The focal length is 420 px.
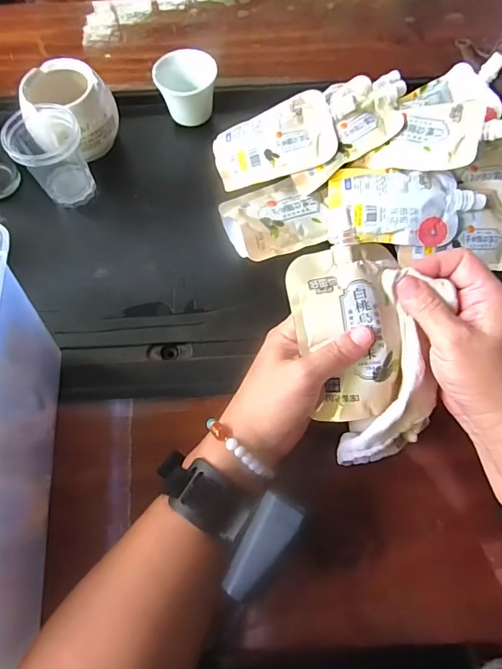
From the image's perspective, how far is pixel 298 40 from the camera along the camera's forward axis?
55.5 centimetres

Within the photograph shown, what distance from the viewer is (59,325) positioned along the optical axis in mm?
404

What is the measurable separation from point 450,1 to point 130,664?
811mm

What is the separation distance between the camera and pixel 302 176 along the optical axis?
449 millimetres

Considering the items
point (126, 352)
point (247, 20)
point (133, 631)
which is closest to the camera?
point (133, 631)

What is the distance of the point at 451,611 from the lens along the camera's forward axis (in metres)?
0.312

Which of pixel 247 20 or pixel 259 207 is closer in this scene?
pixel 259 207

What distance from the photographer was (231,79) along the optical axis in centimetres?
52.2

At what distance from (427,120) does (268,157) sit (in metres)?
0.168

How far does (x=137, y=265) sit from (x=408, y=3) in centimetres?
52.3

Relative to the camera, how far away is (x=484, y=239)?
428 millimetres

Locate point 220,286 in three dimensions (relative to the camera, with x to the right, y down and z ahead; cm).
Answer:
(-3.1, -4.9, 43.0)

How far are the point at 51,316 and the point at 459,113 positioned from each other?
17.91 inches

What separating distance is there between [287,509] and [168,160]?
41.4cm

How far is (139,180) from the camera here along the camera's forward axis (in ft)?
1.615

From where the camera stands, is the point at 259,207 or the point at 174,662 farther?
the point at 259,207

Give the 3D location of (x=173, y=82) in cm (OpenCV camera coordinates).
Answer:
(-8.7, -28.6, 47.6)

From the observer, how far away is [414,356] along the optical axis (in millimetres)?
297

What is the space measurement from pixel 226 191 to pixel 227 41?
25.0cm

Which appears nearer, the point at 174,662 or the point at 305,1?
the point at 174,662

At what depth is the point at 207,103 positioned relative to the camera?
0.501 m

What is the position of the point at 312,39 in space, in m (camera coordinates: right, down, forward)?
(0.081, -0.388, 0.553)

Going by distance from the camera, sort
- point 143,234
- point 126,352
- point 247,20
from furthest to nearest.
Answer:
point 247,20
point 143,234
point 126,352
